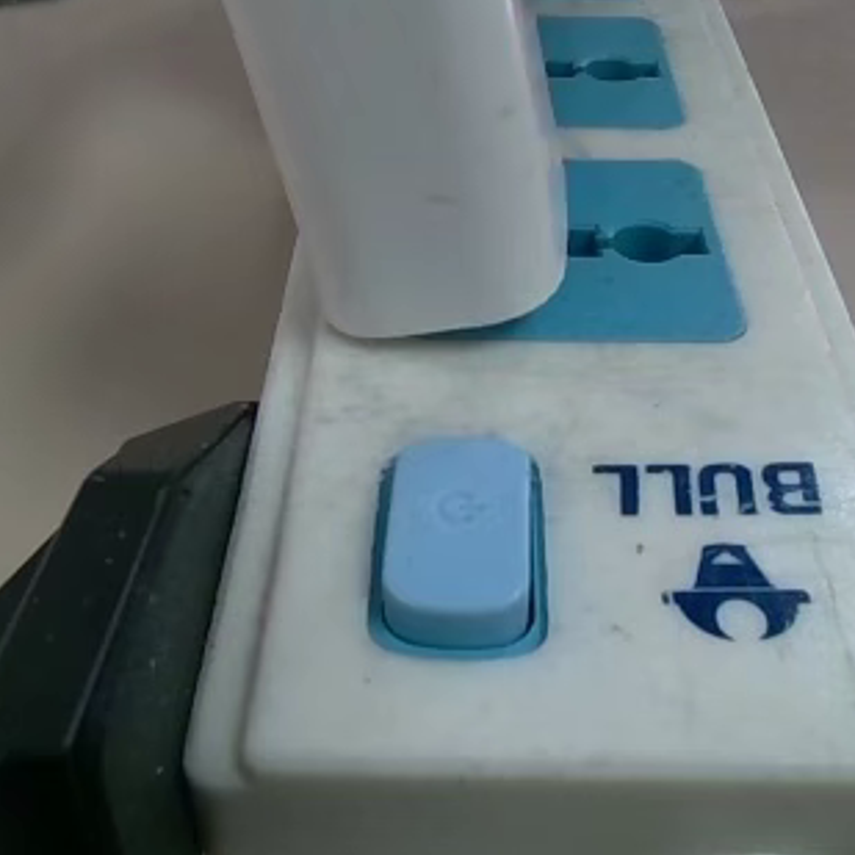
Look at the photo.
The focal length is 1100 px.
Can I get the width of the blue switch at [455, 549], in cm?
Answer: I'd say 1.2 cm.
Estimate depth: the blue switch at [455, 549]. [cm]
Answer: It's roughly 8.0 cm from the lens.
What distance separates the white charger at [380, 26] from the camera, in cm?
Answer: Roughly 8.2 cm from the viewpoint.
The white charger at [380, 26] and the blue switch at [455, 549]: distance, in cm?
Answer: approx 3.9 cm
